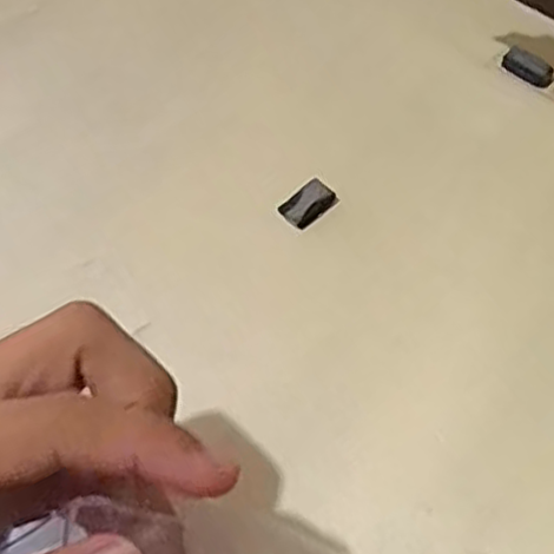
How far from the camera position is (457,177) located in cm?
34.4

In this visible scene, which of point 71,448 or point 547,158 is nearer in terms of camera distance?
point 71,448

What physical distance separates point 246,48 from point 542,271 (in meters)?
0.18

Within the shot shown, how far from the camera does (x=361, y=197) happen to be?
341mm

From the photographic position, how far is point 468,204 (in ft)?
1.10

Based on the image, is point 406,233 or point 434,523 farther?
point 406,233

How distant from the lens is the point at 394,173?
0.34 metres

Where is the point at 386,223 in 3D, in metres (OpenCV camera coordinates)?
(0.045, -0.022, 0.334)

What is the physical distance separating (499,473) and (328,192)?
132 millimetres

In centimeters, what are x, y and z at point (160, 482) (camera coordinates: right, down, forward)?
(-2.7, 4.8, 19.5)

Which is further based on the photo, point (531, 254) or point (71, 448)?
point (531, 254)

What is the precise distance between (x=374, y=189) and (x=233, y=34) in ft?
0.40

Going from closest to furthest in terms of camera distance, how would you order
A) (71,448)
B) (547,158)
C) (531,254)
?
(71,448), (531,254), (547,158)

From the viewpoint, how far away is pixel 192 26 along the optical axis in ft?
1.36

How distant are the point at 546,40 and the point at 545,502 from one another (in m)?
0.23

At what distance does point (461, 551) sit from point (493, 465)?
30mm

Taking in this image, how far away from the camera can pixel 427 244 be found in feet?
1.07

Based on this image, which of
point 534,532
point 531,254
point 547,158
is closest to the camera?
point 534,532

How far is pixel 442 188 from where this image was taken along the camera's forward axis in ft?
1.12

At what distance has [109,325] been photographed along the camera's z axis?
215 millimetres

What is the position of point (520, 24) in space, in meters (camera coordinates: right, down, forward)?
(0.125, -0.130, 0.402)

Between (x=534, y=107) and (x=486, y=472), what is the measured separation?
0.18m

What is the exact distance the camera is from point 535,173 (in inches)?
13.62
